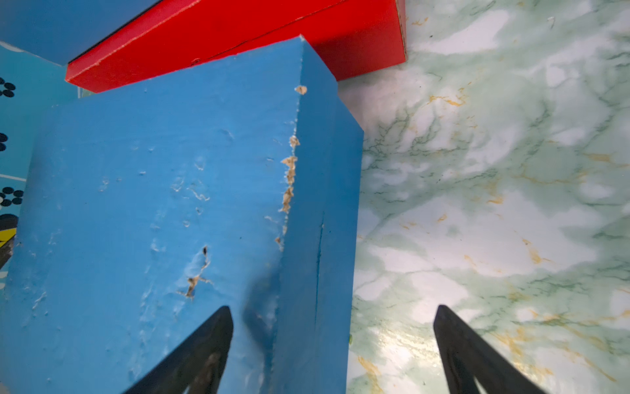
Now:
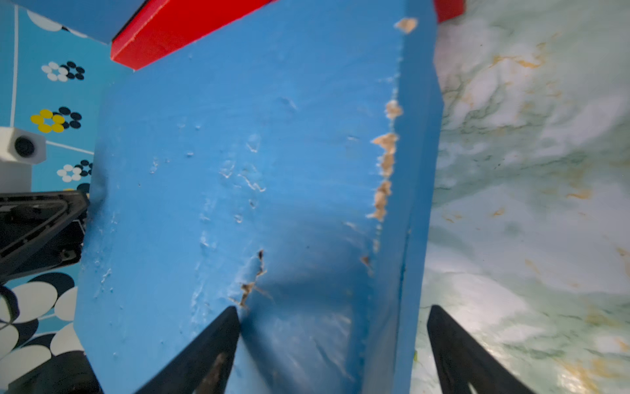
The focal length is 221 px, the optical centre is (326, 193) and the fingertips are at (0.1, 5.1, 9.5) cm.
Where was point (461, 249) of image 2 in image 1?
[416, 251]
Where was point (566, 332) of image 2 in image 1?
[496, 309]
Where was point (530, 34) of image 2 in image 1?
[453, 81]
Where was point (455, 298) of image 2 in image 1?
[414, 294]
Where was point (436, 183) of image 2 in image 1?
[393, 196]
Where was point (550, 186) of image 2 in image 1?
[476, 195]
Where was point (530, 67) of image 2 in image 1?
[455, 105]
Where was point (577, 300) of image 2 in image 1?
[501, 282]
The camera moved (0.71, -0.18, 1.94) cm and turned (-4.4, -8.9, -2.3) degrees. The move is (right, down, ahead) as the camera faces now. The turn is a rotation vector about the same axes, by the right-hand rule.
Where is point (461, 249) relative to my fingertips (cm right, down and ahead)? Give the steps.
Match in image 1: (416, 251)
Lens distortion: small
With the camera's turn undone = (416, 251) rotated by (4.4, 8.9, 2.3) degrees = (455, 241)
Parallax in y = 241 - 249 = -8 px, too small to triangulate
Estimated depth ~ 15.4 cm
Right of the camera ~ 9.4 cm
Down from the camera ~ 3.7 cm
Offset = (right, down, depth) - fingertips = (9.4, 3.7, 15.4) - (0.1, 5.1, 9.5) = (9.3, -1.4, 5.9) cm
If I closed now, would that point be between the fingertips? no
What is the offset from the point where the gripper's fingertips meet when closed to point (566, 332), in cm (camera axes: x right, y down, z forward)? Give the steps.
Match in image 1: (496, 309)
Lens distortion: small
With the camera's turn undone = (496, 309) rotated by (4.4, 8.9, 2.3) degrees = (544, 311)
Parallax in x = 544 - 566 = -22 px
Pixels from centre = 544 - 326 = 218 px
Depth = (focal length * move right - pixels from centre * move ahead) / parallax = (221 * 0.71 - 218 * 1.94) / (-22) = (156.91 - 422.92) / (-22) = -266.01 / (-22) = 12.1 cm
Right of the camera ~ 13.2 cm
Down from the camera ~ 7.2 cm
Offset = (right, down, depth) - fingertips = (13.2, 7.2, 12.1) - (0.1, 5.1, 9.5) = (13.1, 2.1, 2.6) cm
If I closed now, would that point be between the fingertips? no
